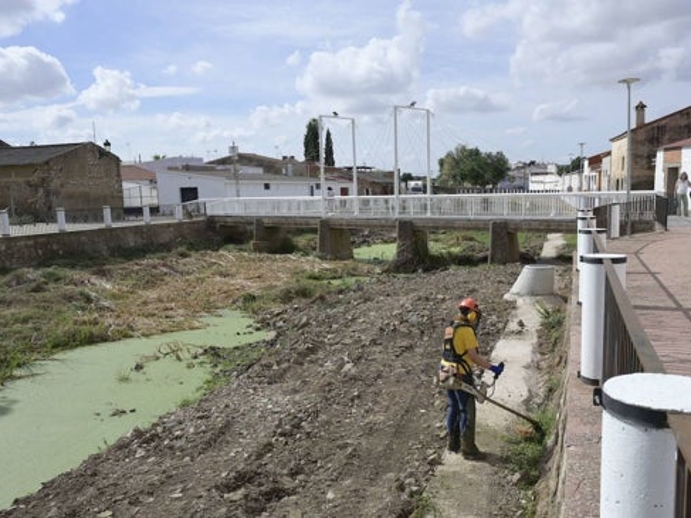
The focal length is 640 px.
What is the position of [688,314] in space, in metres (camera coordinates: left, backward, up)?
(-3.79, -6.83, -0.61)

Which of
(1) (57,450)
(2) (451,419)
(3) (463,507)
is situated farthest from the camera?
(1) (57,450)

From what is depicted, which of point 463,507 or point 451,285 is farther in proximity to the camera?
point 451,285

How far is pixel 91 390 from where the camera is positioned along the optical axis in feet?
38.4

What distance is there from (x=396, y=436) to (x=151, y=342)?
9.12 m

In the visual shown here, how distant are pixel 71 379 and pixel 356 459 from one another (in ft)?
25.3

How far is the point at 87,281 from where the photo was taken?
70.2 feet

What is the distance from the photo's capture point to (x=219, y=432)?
329 inches

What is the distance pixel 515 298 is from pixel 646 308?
685 cm

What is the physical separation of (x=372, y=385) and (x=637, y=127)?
3354cm

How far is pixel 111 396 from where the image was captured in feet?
37.0

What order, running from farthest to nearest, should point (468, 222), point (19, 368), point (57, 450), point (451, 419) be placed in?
1. point (468, 222)
2. point (19, 368)
3. point (57, 450)
4. point (451, 419)

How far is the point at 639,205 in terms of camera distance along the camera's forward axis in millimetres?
16929

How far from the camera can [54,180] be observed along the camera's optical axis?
33.5 m

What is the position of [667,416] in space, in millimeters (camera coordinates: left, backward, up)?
(-915, -1763, -448)

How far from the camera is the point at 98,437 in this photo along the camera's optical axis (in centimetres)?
940

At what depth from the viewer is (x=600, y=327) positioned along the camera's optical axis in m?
4.76

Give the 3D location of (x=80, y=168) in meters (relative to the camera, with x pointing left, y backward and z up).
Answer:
(14.32, -35.24, 4.91)

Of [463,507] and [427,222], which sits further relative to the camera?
[427,222]

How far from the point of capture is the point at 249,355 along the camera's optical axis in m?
13.2

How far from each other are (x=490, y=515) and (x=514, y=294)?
31.8ft

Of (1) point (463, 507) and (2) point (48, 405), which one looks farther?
(2) point (48, 405)

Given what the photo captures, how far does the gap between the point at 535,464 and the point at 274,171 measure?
62.3 metres
